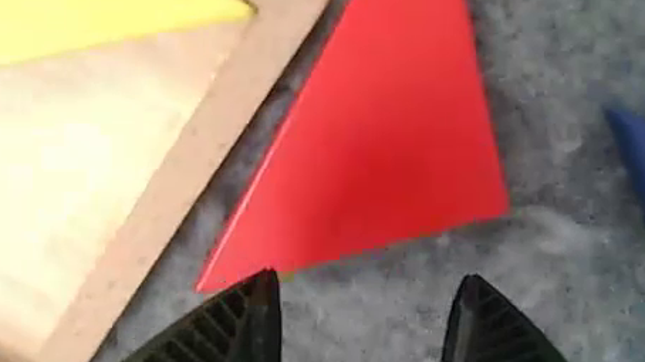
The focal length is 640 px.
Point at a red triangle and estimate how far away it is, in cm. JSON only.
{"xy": [381, 122], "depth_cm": 13.0}
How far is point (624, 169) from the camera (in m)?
0.139
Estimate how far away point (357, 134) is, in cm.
13.1
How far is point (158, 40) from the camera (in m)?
0.132
